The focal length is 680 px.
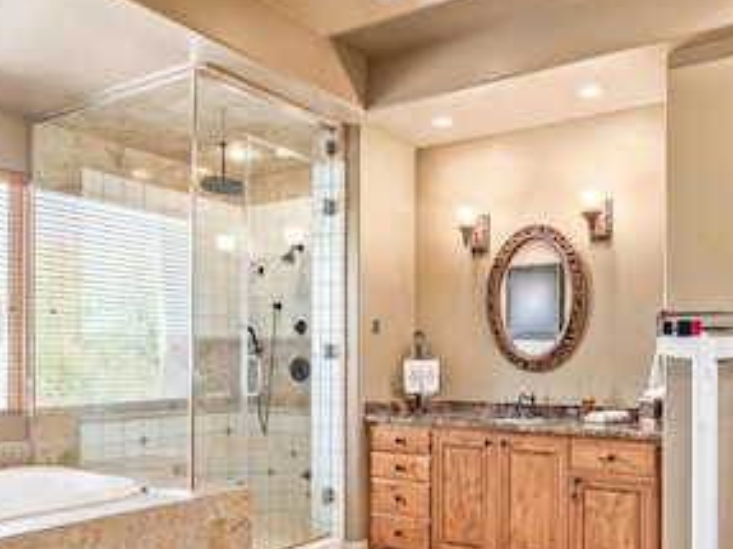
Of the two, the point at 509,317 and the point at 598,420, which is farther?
the point at 509,317

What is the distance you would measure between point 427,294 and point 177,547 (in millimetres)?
2365

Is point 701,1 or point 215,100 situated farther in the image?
point 215,100

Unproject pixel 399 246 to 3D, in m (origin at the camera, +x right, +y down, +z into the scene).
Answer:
(0.25, -0.17, 4.79)

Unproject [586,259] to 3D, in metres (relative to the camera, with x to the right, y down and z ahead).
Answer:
(1.38, -0.08, 4.21)

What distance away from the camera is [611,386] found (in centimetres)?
399

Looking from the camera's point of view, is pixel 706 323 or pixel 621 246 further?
pixel 621 246

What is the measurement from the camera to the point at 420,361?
4571 millimetres

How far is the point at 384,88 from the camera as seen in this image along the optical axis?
431 centimetres

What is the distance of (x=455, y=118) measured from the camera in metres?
4.39

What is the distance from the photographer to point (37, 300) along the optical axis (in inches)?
175

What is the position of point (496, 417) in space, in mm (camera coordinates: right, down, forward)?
(852, 932, 4270)

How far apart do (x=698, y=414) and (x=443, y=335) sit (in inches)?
83.4

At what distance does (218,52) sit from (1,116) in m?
1.68

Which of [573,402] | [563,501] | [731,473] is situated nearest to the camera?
[731,473]

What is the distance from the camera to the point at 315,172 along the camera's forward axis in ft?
15.2

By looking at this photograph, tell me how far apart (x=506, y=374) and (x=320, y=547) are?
1640 mm

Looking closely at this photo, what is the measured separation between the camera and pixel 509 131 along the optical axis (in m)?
4.60

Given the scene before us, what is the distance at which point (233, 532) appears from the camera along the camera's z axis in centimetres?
361

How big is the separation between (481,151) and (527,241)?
0.73 meters

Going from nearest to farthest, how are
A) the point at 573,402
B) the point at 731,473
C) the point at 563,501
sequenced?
the point at 731,473, the point at 563,501, the point at 573,402

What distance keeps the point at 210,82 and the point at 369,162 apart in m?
1.15

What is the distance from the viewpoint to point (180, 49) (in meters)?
3.56
